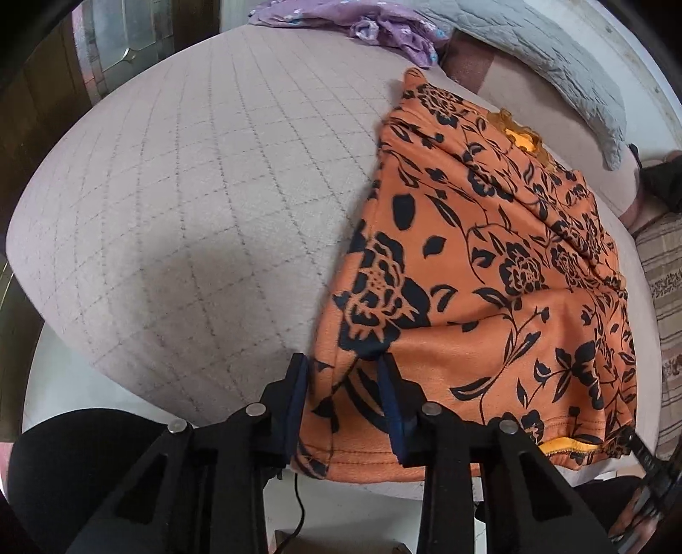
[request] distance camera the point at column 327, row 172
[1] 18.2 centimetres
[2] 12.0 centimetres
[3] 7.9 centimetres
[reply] 1
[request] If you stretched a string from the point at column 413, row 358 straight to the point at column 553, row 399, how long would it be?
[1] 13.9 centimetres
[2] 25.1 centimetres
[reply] 1
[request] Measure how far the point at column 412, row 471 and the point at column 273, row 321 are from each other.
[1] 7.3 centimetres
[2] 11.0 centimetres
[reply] 2
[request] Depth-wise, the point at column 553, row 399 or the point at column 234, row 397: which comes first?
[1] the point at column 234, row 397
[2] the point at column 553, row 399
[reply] 1
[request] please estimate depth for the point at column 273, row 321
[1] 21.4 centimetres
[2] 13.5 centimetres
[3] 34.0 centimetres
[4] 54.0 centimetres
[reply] 2
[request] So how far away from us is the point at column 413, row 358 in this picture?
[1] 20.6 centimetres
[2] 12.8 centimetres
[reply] 2
